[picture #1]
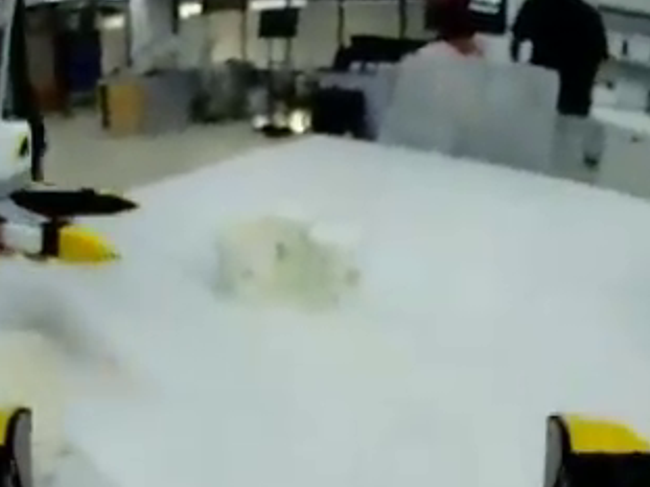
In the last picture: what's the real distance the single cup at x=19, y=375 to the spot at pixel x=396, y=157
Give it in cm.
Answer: 96.9 cm
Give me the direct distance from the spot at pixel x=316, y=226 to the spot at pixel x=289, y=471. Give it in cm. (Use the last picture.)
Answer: Straight line: 24.7 cm.
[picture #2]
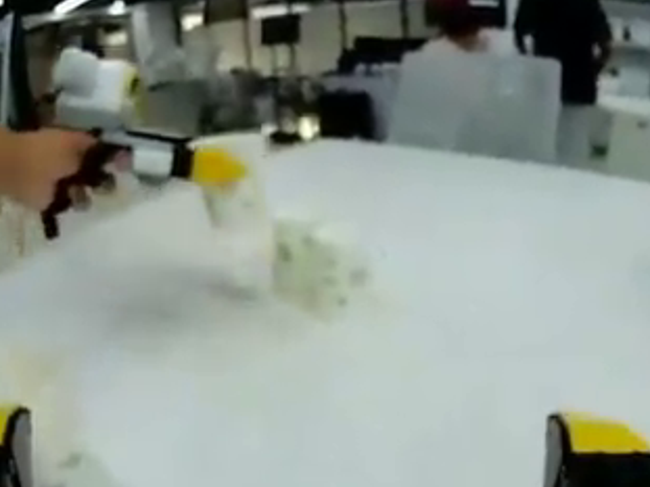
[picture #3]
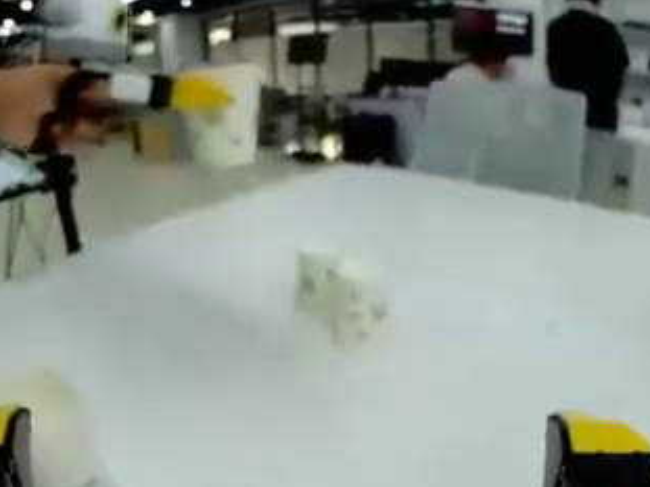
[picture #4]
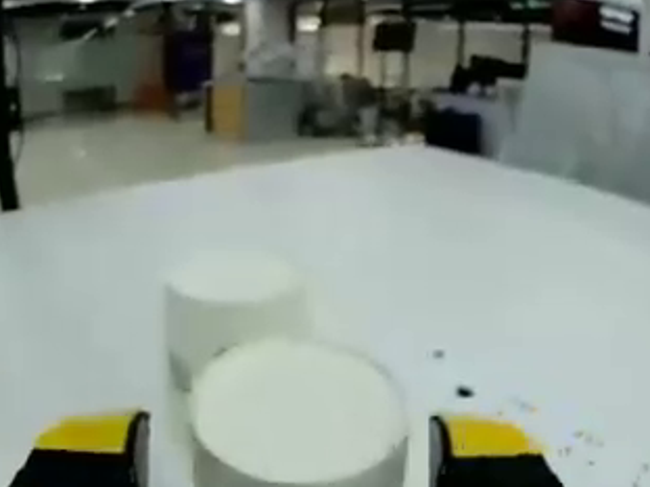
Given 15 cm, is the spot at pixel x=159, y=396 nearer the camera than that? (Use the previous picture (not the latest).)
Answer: nope
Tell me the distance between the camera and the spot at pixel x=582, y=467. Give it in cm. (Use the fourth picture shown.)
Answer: The depth is 16.7 cm.
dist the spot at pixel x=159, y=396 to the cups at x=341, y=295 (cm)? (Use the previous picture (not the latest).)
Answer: They're about 20.0 cm apart.
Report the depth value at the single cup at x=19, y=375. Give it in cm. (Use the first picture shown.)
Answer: The camera is 21.3 cm from the single cup at x=19, y=375.
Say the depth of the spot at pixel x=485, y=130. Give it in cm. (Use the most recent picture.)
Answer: The camera is 379.7 cm from the spot at pixel x=485, y=130.
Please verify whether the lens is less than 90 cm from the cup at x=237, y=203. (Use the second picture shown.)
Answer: yep
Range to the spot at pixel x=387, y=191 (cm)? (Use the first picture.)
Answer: The camera is 82.8 cm from the spot at pixel x=387, y=191.
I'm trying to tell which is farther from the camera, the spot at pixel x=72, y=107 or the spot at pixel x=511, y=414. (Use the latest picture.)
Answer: The spot at pixel x=72, y=107 is deeper.
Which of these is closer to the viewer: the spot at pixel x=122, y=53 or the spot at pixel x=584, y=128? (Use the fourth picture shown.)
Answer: The spot at pixel x=584, y=128 is closest.
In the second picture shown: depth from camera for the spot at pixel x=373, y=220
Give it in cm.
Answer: About 68.9 cm.
